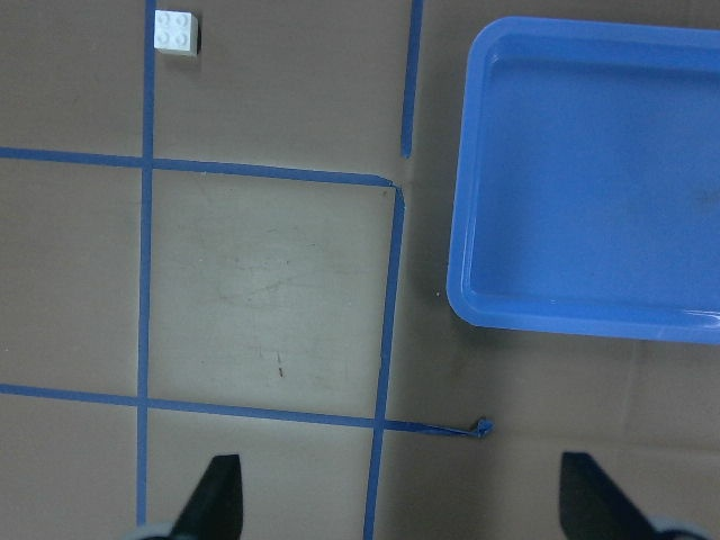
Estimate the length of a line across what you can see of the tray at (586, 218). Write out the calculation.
Physical span ≈ 24.5 cm
Edge pixels: (582, 333), (603, 23)
Span in the image = sqrt((603 - 582)^2 + (333 - 23)^2) = 311 px
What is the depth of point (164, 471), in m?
0.516
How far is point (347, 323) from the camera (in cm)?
48.8
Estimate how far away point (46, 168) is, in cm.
47.8
